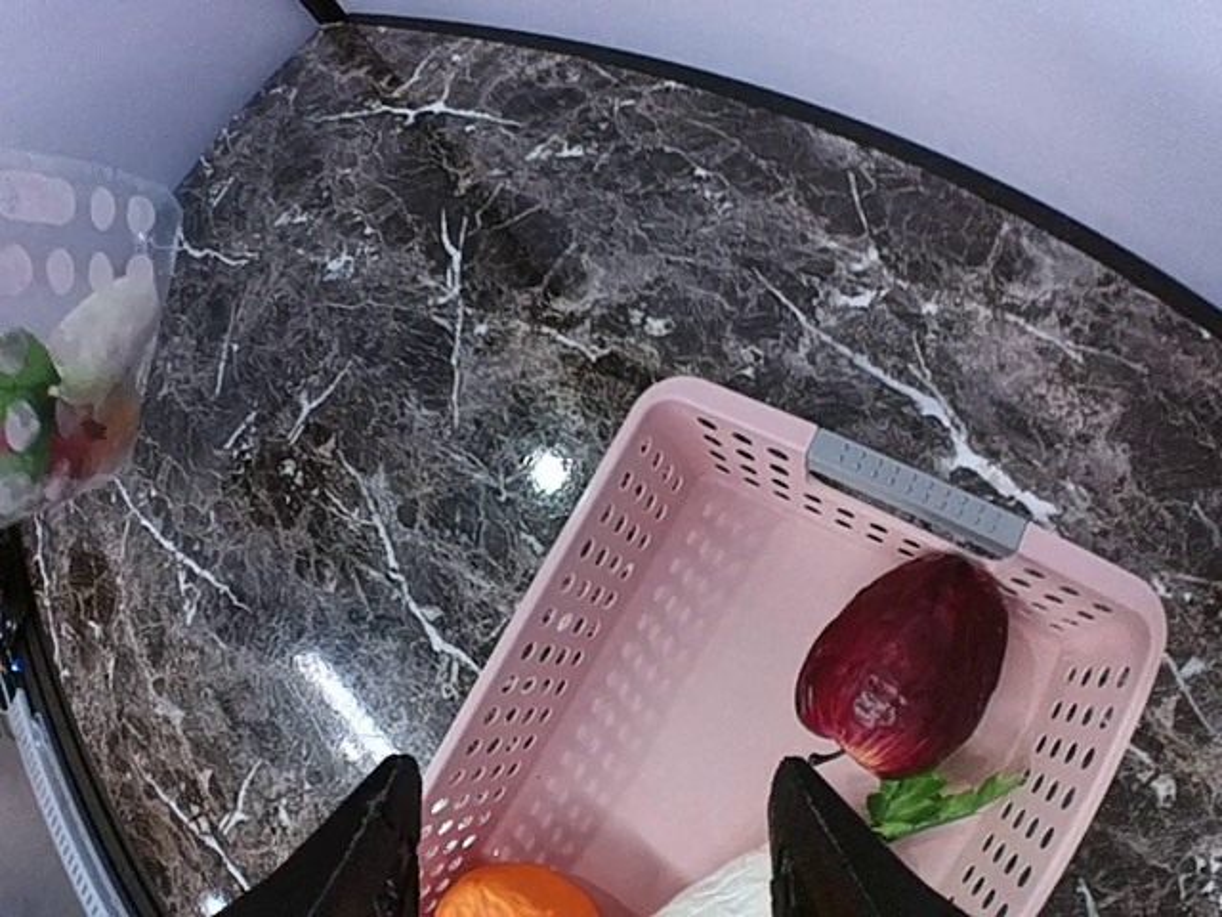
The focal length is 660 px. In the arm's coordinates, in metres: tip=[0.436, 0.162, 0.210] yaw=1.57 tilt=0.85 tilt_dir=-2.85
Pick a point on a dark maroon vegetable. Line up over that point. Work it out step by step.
Dark maroon vegetable: pixel (898, 682)
Spot straight below the gripper: (735, 725)
Error right in the picture ≈ 0.064 m
Error up in the picture ≈ 0.014 m
Picture right, in the arm's axes = (cos(yaw), sin(yaw)) = (cos(1.57), sin(1.57)) = (0.001, 1.000)
Picture up, in the arm's axes = (-sin(yaw), cos(yaw)) = (-1.000, 0.001)
Move = error right × picture right + error up × picture up = 0.064 × (0.001, 1.000) + 0.014 × (-1.000, 0.001) = (-0.014, 0.064) m
New position = tip + move = (0.436, 0.162) + (-0.014, 0.064) = (0.422, 0.226) m
Length of the move = √((-0.014)² + 0.064²) = 0.066 m
Lined up already (within 0.02 m)? 0.066 ≥ 0.02, so no
